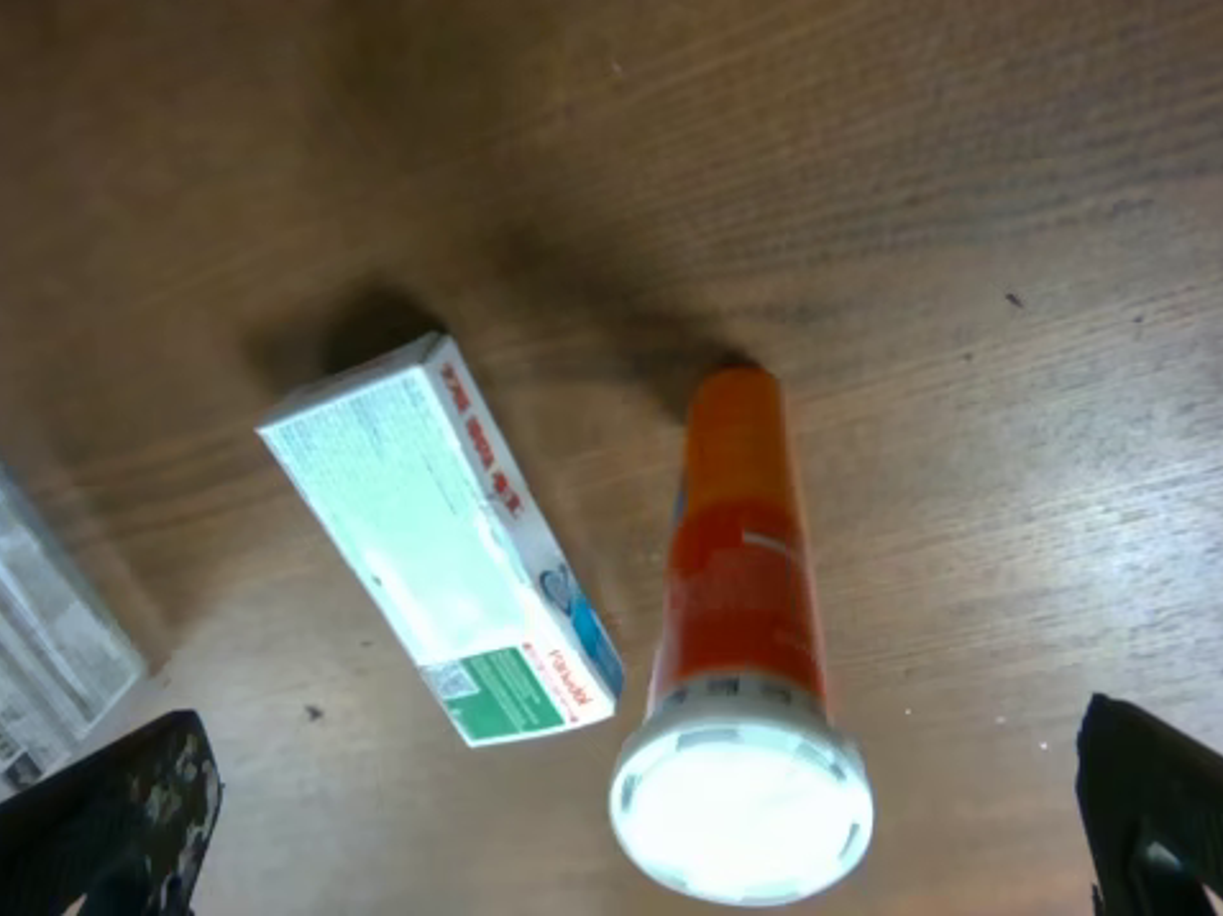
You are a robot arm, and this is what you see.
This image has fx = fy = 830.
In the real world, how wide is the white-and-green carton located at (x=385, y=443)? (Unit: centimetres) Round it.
Roughly 5 centimetres.
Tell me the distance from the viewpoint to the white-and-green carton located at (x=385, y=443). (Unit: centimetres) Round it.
Roughly 21 centimetres.
